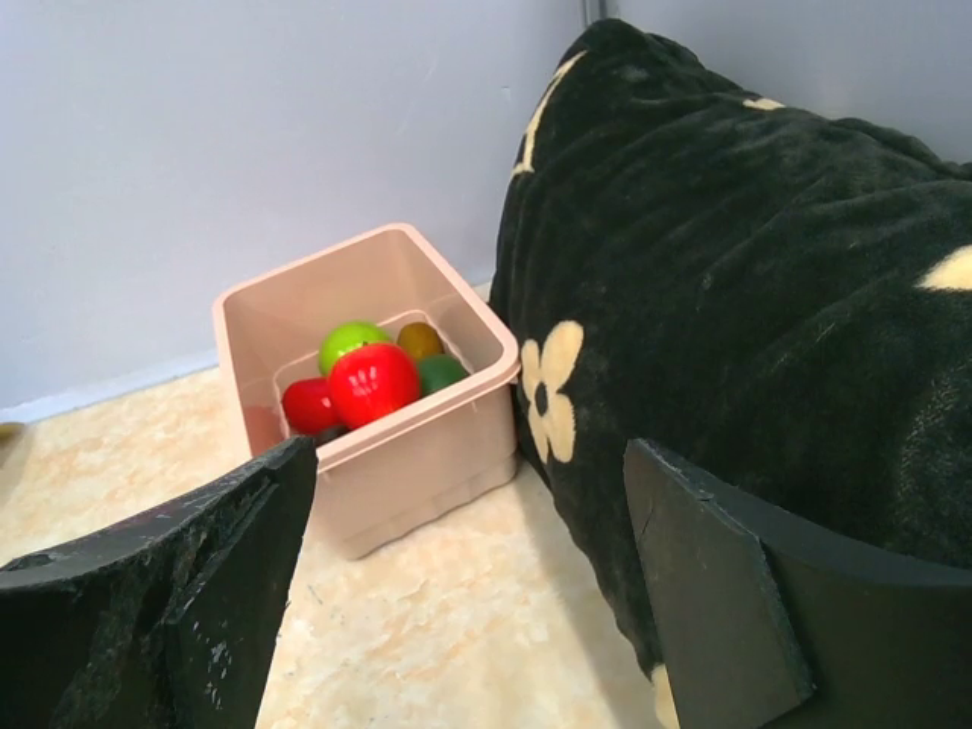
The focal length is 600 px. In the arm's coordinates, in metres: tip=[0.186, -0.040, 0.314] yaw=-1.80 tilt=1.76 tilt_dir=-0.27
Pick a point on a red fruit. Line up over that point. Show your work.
Red fruit: at (375, 378)
Going straight down, the gripper lands: below the image
Error right in the image ≈ -0.125 m
Error up in the image ≈ 0.273 m
Image right, in the arm's axes = (cos(yaw), sin(yaw)) = (cos(-1.80), sin(-1.80)) = (-0.227, -0.974)
Image up, in the arm's axes = (-sin(yaw), cos(yaw)) = (0.974, -0.227)
Move = error right × image right + error up × image up = -0.125 × (-0.227, -0.974) + 0.273 × (0.974, -0.227) = (0.294, 0.060) m
Goal = tip + move = (0.186, -0.040) + (0.294, 0.060) = (0.480, 0.020) m
Length of the move = √(0.294² + 0.060²) = 0.300 m
Already lined up (within 0.02 m)? 0.300 ≥ 0.02, so no
